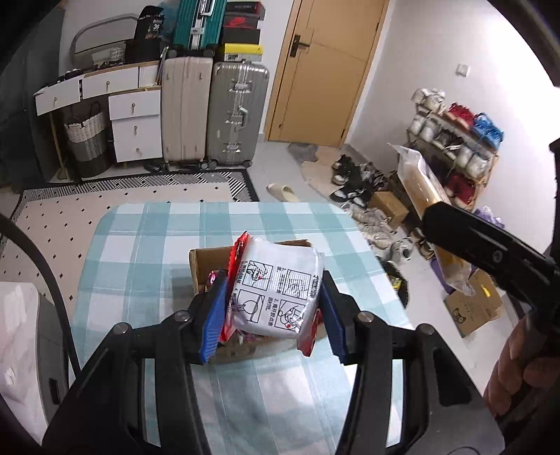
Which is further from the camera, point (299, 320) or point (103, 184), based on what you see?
point (103, 184)

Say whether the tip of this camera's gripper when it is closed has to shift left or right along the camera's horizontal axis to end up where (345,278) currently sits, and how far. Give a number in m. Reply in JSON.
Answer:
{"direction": "right", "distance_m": 0.151}

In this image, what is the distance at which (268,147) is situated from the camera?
195.7 cm

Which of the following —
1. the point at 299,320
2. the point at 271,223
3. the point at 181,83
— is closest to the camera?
the point at 299,320

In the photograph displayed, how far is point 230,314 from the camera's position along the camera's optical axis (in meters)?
0.091

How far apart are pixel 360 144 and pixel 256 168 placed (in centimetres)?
136.3

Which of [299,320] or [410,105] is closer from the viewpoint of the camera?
[299,320]

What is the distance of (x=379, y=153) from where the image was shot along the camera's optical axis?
77.37 inches

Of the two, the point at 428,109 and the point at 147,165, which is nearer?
the point at 428,109

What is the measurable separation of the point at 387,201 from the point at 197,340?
156.4 cm

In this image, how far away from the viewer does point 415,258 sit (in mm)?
1284

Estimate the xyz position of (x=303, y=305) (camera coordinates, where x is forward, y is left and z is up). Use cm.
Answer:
(9.4, -1.3, -4.0)

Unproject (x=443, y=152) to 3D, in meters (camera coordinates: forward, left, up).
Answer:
(0.998, -1.069, 0.423)

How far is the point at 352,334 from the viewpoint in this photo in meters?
0.064

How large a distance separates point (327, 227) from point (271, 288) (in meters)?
0.460

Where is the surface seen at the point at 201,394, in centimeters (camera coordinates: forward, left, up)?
(23.9, 11.5, -27.4)

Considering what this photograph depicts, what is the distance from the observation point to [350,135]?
2.320 m

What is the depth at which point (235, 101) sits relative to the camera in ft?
3.759

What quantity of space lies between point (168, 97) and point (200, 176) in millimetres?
582

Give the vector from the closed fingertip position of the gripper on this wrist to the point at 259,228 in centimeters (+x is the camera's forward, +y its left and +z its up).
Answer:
(36.8, 3.6, 1.4)

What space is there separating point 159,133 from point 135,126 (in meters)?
0.177

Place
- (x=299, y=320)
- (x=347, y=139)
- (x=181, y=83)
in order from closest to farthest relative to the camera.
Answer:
(x=299, y=320) < (x=181, y=83) < (x=347, y=139)

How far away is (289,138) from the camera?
6.756 feet

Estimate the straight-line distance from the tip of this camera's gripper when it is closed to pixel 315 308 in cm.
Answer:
4.0

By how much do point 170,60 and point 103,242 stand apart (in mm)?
1059

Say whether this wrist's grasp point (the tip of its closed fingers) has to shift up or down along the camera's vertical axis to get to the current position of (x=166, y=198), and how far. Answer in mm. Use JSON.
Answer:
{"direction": "up", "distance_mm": 159}

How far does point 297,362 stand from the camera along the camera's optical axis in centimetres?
31.4
